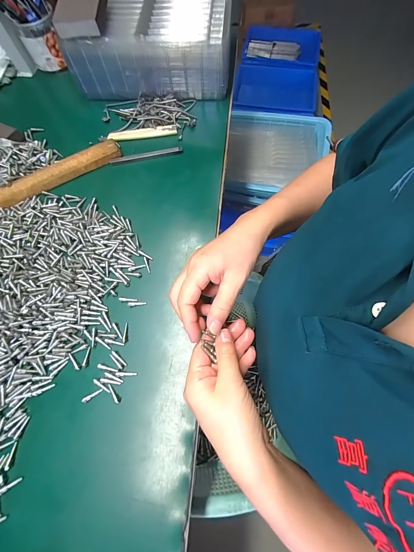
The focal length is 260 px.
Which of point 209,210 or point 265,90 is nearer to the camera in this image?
point 209,210

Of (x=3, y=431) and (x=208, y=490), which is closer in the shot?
(x=3, y=431)

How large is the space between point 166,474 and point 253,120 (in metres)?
0.910

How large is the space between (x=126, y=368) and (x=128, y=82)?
46.9cm

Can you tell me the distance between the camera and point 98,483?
11.57 inches

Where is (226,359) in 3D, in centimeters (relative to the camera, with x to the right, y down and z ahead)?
(1.8, 7.8, 25.7)

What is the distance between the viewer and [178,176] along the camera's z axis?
41.6 cm

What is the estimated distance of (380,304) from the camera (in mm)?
175

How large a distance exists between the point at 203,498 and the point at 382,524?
0.840 ft

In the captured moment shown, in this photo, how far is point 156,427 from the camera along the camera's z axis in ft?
1.013

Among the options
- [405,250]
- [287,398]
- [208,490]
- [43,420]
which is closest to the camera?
[405,250]

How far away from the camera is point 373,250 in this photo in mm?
184

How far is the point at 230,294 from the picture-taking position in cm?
26.6

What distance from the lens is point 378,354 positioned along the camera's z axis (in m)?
0.170

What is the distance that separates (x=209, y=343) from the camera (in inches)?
10.89

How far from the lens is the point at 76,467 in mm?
298

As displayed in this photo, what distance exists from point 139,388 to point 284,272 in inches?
8.63

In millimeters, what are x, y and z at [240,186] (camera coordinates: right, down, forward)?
(98, -264, 748)

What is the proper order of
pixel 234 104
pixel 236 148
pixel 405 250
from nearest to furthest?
1. pixel 405 250
2. pixel 236 148
3. pixel 234 104

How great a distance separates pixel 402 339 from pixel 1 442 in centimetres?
40.1

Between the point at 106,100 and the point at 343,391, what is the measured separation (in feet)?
1.898

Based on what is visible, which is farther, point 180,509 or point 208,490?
point 208,490

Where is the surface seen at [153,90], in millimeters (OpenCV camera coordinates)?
(-99, -341, 452)
